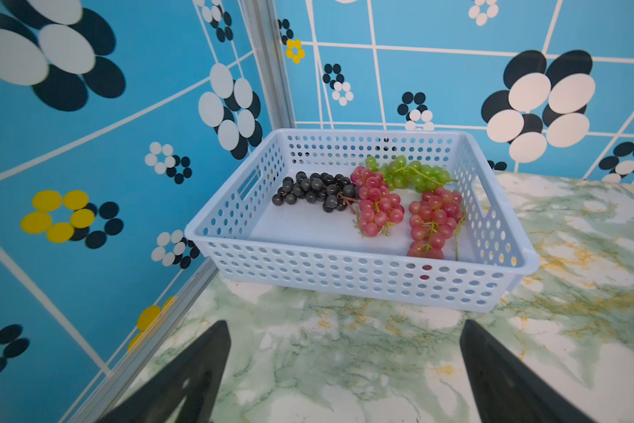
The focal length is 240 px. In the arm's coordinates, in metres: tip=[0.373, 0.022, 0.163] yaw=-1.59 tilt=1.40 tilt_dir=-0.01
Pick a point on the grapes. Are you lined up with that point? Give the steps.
Grapes: at (378, 205)
Where the gripper would land if it went straight down: below the picture
Offset right in the picture ~ 0.050 m
Offset up in the picture ~ 0.219 m
Picture right, in the arm's axes = (cos(yaw), sin(yaw)) = (cos(-1.59), sin(-1.59)) = (-0.019, -1.000)
Picture up, in the arm's axes = (-sin(yaw), cos(yaw)) = (1.000, -0.019)
Move = offset right * picture right + offset up * picture up = 0.050 * (-0.019, -1.000) + 0.219 * (1.000, -0.019) = (0.218, -0.054) m
Goal = tip + move = (0.373, 0.022) + (0.218, -0.054) = (0.591, -0.032) m
Distance to move = sqrt(0.218**2 + (-0.054)**2) = 0.225 m
Lined up (within 0.02 m)? 0.225 >= 0.02, so no
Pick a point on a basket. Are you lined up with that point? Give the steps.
Basket: at (356, 281)
Where the gripper would land if it went straight down: below the picture
Offset right in the picture ~ 0.012 m
Offset up in the picture ~ 0.105 m
Picture right, in the arm's axes = (cos(yaw), sin(yaw)) = (cos(-1.59), sin(-1.59)) = (-0.019, -1.000)
Picture up, in the arm's axes = (-sin(yaw), cos(yaw)) = (1.000, -0.019)
Move = offset right * picture right + offset up * picture up = 0.012 * (-0.019, -1.000) + 0.105 * (1.000, -0.019) = (0.105, -0.014) m
Goal = tip + move = (0.373, 0.022) + (0.105, -0.014) = (0.478, 0.008) m
Distance to move = sqrt(0.105**2 + (-0.014)**2) = 0.106 m
Lined up (within 0.02 m)? 0.106 >= 0.02, so no
